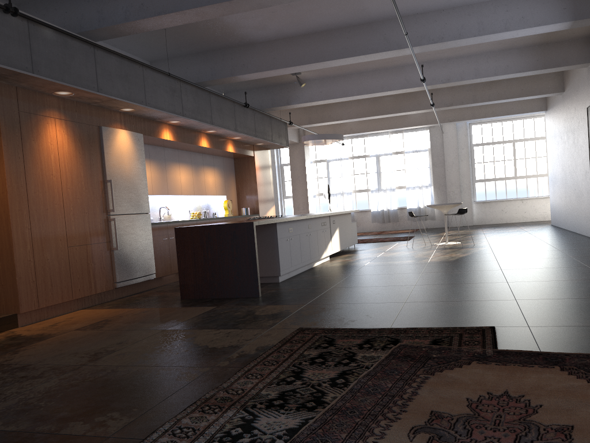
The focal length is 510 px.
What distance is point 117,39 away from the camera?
8.06 metres

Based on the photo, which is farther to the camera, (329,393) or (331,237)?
(331,237)

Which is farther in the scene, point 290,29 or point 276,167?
point 276,167

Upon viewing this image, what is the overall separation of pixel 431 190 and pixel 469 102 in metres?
6.07

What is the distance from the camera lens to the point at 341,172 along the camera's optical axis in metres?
20.1

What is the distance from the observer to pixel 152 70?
24.8 feet

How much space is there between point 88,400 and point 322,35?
22.8 feet

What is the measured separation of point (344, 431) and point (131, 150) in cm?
640

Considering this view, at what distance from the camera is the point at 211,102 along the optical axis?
366 inches

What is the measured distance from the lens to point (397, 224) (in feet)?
64.4

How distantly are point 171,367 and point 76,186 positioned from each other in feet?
12.8

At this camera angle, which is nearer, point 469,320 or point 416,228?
point 469,320

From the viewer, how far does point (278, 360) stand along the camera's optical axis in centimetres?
360

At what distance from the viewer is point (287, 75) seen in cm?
1097

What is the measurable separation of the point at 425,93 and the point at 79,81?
9.64 m

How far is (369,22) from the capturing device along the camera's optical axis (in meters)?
8.16

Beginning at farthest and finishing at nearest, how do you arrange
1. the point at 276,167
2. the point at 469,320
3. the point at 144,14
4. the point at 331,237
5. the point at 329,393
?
the point at 276,167 → the point at 331,237 → the point at 144,14 → the point at 469,320 → the point at 329,393

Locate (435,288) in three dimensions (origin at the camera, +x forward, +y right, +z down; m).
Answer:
(6.10, 1.43, 0.67)

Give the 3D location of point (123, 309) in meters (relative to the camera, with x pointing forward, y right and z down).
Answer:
(6.36, -2.41, 0.96)

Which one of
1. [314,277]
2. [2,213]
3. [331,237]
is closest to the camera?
[2,213]

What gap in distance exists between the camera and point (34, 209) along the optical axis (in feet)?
19.5

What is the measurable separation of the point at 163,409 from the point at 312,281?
4746 mm

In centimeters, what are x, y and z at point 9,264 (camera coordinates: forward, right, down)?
(566, -341, 35)
